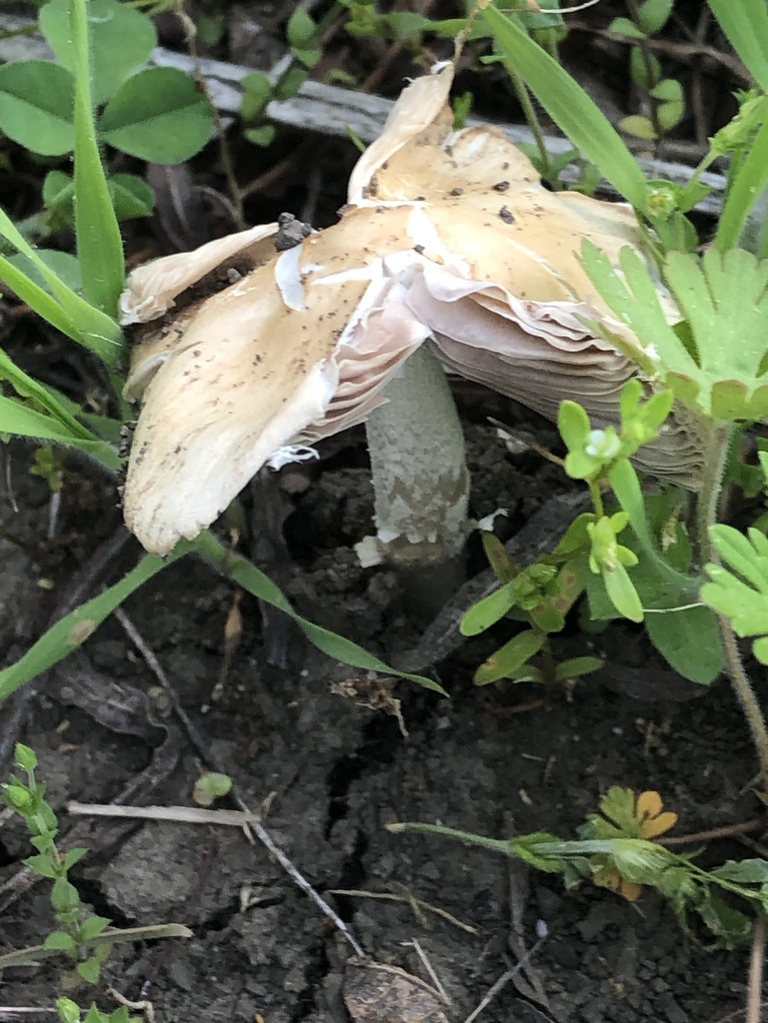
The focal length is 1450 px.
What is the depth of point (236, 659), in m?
0.24
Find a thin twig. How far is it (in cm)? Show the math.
Pixel: (235, 792)
Endpoints: (115, 613), (357, 954)
Span in the image = sqrt((357 - 115)^2 + (954 - 613)^2) = 418 px
True span ≈ 6.3 cm
Distance from the camera = focal length * true span / span in the image = 1450 * 6.3 / 418 = 21.9 cm
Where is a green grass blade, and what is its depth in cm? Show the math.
Pixel: (283, 603)
Endpoints: (195, 540), (442, 691)
Span in the image = sqrt((442 - 195)^2 + (691 - 540)^2) = 289 px
True span ≈ 4.4 cm
Distance from the camera = focal length * true span / span in the image = 1450 * 4.4 / 289 = 22.1 cm
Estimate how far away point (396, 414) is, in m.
0.21
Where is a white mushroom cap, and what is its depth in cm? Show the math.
Pixel: (373, 314)
Endpoints: (143, 404), (635, 220)
Span in the image = sqrt((635 - 143)^2 + (404 - 220)^2) = 525 px
True span ≈ 6.5 cm
Distance from the camera = focal length * true span / span in the image = 1450 * 6.5 / 525 = 18.0 cm
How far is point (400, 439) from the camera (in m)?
0.21
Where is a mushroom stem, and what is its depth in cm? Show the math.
Pixel: (420, 484)
Endpoints: (416, 351), (426, 616)
Span in the image = sqrt((426 - 416)^2 + (616 - 351)^2) = 265 px
True span ≈ 4.0 cm
Distance from the camera = focal length * true span / span in the image = 1450 * 4.0 / 265 = 21.9 cm
